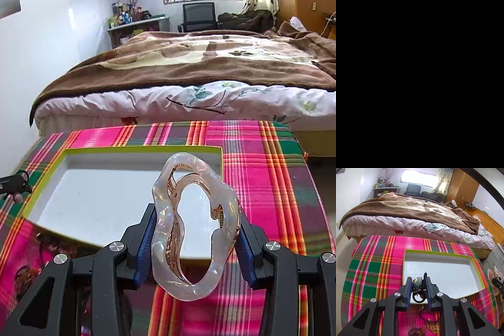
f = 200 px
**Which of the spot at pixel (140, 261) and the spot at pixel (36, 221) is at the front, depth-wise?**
the spot at pixel (140, 261)

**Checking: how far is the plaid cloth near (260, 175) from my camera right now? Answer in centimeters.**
24.7 centimetres

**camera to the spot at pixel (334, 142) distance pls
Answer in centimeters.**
51.8 centimetres

